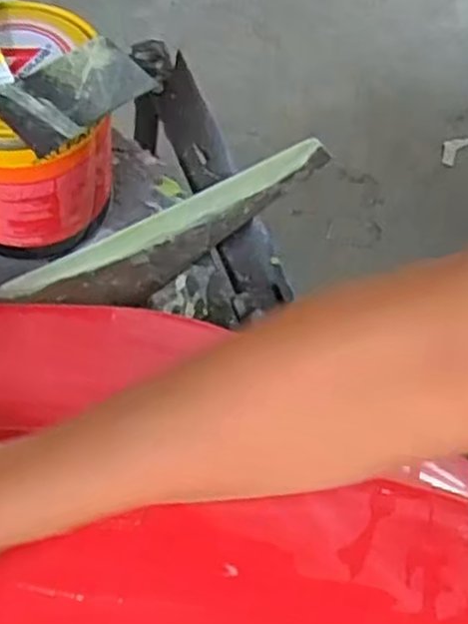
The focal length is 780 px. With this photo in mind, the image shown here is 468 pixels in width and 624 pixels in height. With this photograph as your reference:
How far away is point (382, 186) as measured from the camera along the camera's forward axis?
1658 mm

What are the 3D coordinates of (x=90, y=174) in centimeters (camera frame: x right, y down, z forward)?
(-11.6, -11.1, 61.9)

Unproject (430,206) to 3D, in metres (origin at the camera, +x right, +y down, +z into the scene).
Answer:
(0.391, -0.215, 1.631)

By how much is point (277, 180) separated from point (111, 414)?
0.412 metres

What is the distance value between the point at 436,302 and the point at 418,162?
1464 mm

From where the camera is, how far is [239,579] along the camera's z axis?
19.20 inches

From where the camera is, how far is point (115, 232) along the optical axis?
709 mm

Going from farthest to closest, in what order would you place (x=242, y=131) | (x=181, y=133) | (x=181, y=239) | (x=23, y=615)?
(x=242, y=131) > (x=181, y=133) > (x=181, y=239) > (x=23, y=615)

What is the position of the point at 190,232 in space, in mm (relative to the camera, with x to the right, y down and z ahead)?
(-41, -74, 715)

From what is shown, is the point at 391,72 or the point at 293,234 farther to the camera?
the point at 391,72

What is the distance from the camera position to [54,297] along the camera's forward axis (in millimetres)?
678

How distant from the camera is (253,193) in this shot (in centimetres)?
75.1

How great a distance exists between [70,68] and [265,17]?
1.350m

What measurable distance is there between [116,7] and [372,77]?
62.5 centimetres

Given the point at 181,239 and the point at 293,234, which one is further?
the point at 293,234

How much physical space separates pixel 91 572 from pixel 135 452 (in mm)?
135

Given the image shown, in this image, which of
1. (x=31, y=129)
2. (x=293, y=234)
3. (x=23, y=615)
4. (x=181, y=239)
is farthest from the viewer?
(x=293, y=234)

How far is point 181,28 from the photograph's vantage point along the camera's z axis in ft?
6.150

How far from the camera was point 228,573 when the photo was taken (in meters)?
0.488

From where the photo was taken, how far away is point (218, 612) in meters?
0.476

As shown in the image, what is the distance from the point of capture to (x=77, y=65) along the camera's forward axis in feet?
1.908

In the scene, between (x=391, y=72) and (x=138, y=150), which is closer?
(x=138, y=150)

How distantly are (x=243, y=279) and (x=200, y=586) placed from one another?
1.070 feet
